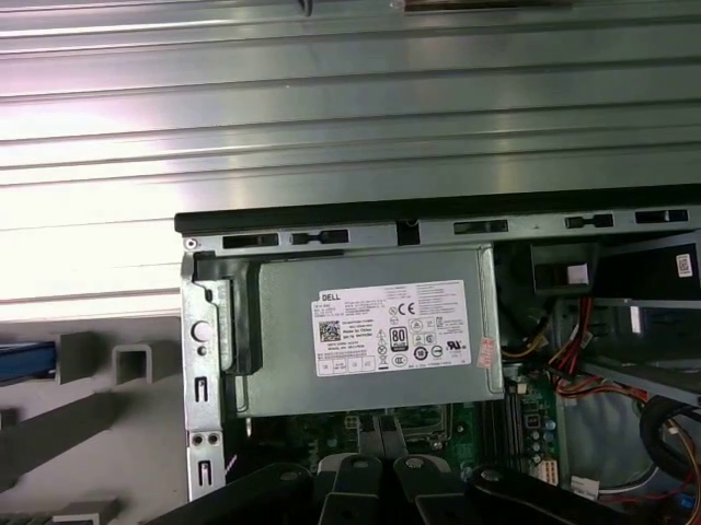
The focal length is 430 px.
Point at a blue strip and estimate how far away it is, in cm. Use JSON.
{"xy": [24, 362], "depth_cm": 29.6}
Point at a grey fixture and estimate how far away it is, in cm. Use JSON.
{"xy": [133, 362], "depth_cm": 34.1}
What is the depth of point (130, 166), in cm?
37.9
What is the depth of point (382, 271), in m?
0.217
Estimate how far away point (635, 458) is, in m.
0.364
